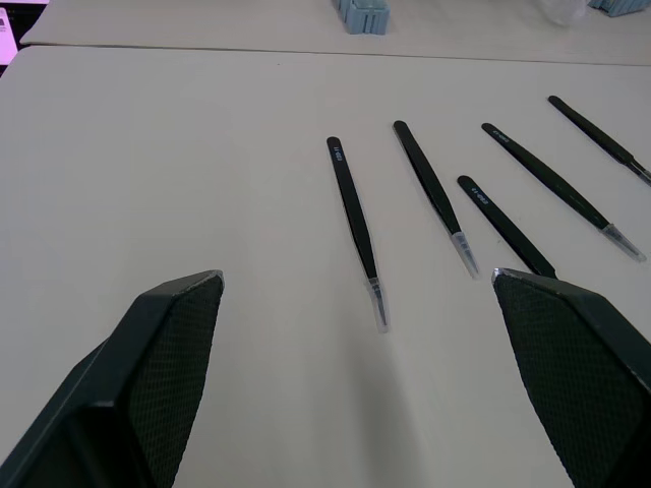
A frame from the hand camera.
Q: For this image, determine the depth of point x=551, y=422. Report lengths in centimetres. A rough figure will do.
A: 8 cm
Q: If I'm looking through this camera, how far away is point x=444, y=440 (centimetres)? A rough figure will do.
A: 13 cm
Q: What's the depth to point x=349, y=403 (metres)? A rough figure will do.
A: 0.13 m
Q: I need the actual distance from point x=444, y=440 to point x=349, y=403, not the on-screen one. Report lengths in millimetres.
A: 32 mm
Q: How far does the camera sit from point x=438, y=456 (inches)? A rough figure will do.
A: 5 in
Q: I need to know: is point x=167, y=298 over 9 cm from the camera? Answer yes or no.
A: no
